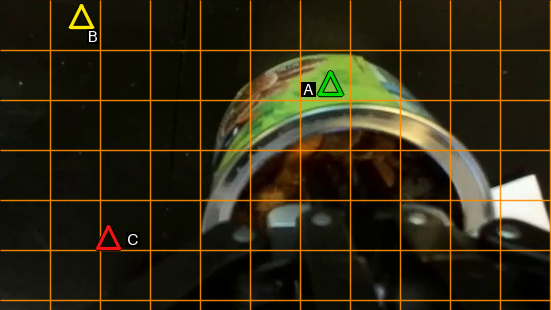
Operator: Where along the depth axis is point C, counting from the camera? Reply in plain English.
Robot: Point C sits 23.5 cm from the camera.
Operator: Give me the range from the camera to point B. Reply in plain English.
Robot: The camera is separated from point B by 19.6 cm.
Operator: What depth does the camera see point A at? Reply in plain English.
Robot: In camera coordinates, point A has a depth of 16.8 cm.
